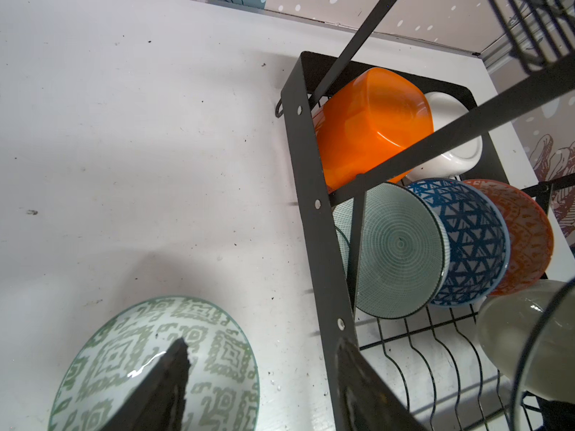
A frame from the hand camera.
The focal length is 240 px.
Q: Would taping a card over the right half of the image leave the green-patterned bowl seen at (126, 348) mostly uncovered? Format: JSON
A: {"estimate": "yes"}
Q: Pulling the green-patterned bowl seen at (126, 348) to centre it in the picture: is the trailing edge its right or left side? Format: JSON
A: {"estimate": "left"}
